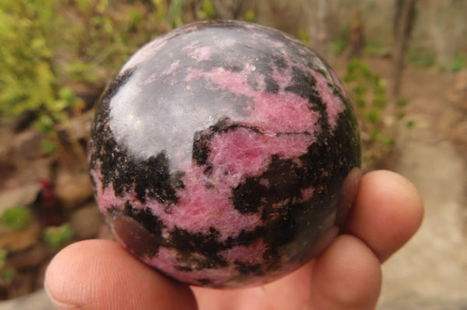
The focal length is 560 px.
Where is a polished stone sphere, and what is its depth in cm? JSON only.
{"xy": [224, 154], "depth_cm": 10.9}
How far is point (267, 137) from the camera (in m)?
0.110
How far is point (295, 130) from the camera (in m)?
0.111
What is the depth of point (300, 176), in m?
0.111
